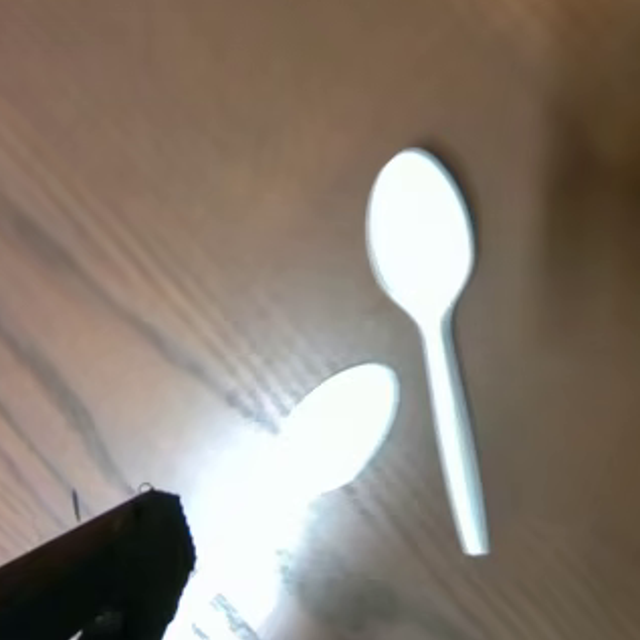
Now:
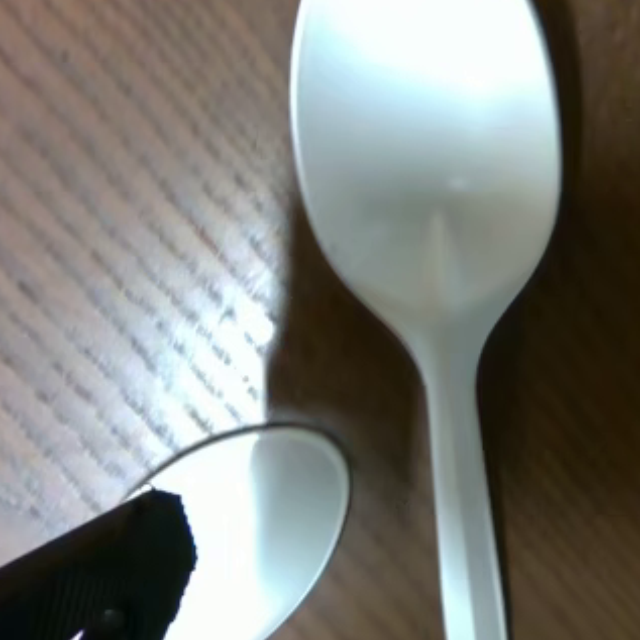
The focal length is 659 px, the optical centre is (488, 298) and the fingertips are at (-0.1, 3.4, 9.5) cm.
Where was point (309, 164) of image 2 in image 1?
[372, 248]
